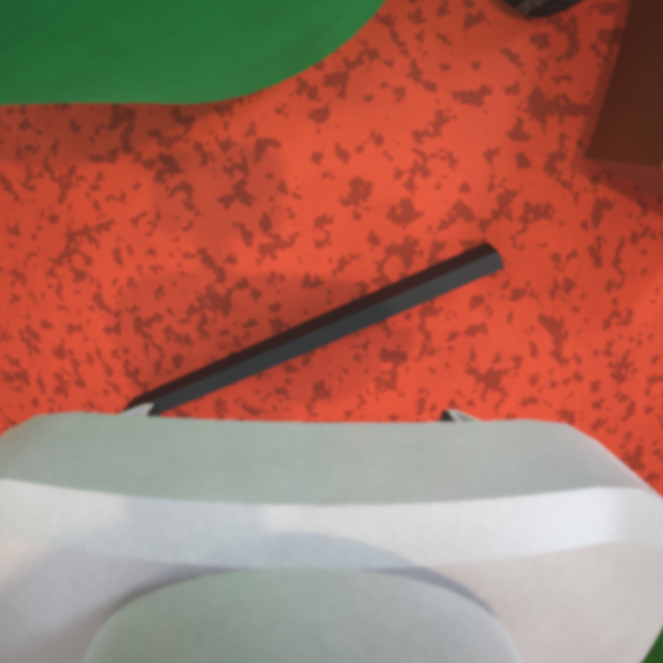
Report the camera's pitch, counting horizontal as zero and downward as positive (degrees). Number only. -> 68
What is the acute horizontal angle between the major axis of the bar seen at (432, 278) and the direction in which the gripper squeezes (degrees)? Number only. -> 29
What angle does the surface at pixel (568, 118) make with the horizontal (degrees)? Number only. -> 0
